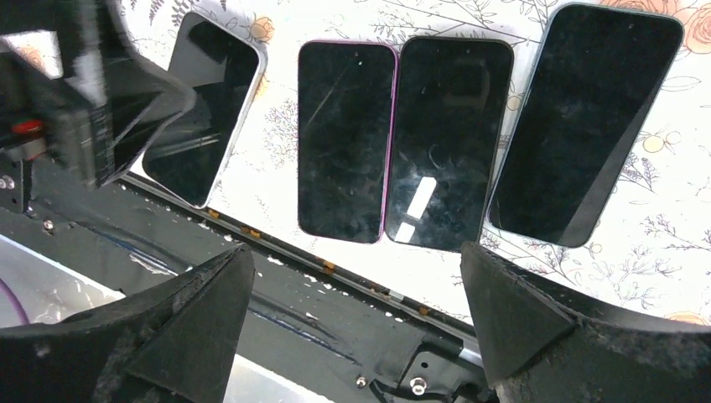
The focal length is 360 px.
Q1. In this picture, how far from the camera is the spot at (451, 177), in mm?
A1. 255 mm

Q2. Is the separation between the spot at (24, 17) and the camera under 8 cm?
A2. no

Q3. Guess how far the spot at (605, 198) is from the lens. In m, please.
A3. 0.236 m

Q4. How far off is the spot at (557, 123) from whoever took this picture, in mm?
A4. 229 mm

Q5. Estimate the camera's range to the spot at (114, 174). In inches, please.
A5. 6.9 in

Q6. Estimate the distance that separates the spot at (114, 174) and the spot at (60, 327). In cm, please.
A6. 13.6 cm

